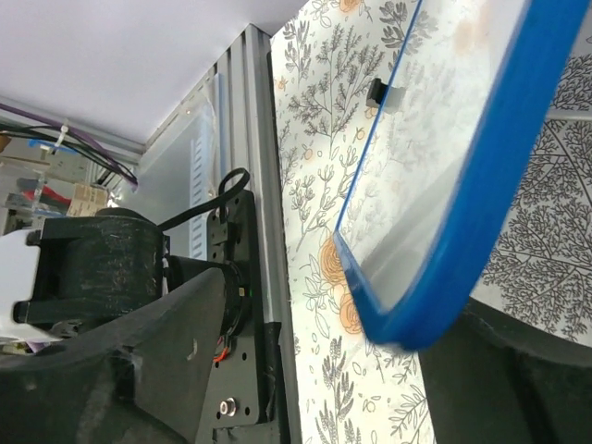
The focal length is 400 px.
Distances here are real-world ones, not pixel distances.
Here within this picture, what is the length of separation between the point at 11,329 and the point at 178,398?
190 mm

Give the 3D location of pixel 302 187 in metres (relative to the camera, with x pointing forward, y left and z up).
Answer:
(0.326, -0.005, 0.028)

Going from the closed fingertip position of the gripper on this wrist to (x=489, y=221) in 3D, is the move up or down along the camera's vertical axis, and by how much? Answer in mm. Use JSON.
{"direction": "up", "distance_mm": 20}

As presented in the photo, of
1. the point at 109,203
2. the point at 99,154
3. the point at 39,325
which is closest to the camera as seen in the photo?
the point at 39,325

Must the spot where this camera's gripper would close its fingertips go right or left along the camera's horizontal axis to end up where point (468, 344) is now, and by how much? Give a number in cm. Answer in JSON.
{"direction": "right", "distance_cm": 3.2}

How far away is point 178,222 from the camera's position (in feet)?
1.006

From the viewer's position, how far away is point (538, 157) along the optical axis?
0.193 metres

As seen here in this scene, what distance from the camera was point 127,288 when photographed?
248 mm

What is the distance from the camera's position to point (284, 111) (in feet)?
1.218

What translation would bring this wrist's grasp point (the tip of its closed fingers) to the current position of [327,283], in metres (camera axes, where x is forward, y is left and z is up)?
(0.132, -0.015, -0.023)

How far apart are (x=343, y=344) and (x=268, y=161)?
187mm

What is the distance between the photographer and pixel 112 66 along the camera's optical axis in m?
0.502

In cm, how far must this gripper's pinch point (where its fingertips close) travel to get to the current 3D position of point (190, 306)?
5.2

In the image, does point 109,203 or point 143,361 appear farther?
point 109,203

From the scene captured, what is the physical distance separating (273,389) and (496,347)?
247 mm

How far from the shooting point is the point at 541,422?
0.060 m

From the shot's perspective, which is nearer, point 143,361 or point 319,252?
point 143,361

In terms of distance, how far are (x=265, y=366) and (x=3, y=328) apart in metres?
0.168

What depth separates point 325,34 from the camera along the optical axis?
13.79 inches

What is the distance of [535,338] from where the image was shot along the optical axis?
0.078m

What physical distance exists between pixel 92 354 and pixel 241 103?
0.391 meters

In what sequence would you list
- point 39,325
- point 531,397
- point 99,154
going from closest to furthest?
point 531,397 → point 39,325 → point 99,154

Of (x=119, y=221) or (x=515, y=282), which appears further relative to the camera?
(x=119, y=221)

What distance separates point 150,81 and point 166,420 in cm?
51.5

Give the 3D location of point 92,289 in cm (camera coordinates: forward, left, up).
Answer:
(24.4, 12.2, -4.1)

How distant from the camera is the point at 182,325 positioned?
0.347ft

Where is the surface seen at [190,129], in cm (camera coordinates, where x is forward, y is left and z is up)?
(51.6, 13.4, 11.7)
